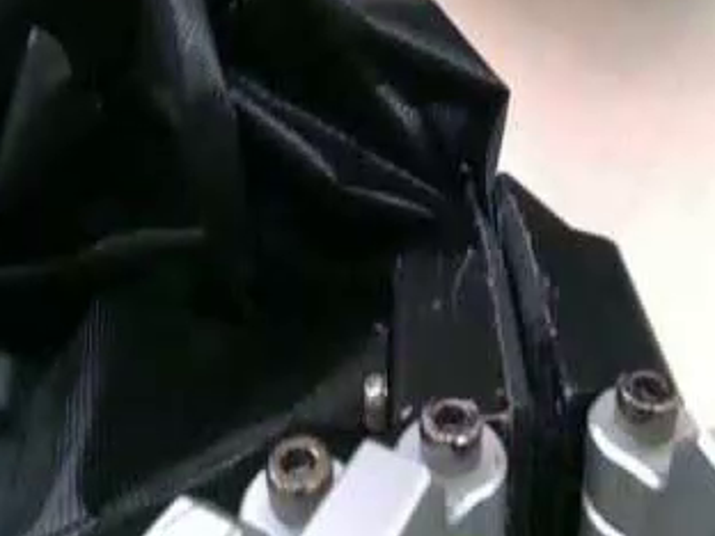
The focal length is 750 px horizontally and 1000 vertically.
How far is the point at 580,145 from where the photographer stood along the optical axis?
17.66 inches

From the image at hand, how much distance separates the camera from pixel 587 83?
433mm

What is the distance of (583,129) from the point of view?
0.444m

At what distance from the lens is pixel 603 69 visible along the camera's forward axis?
0.425 m
